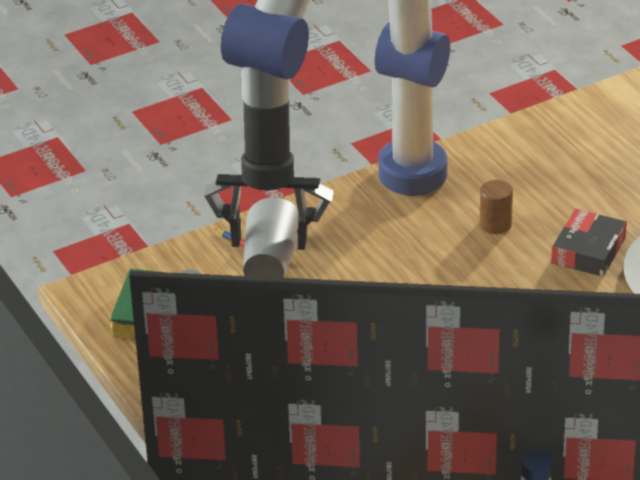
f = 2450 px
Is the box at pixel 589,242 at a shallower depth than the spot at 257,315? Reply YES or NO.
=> NO
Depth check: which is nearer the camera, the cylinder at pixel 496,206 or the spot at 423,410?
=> spot at 423,410
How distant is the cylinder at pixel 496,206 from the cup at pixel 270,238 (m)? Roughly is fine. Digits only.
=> 0.4
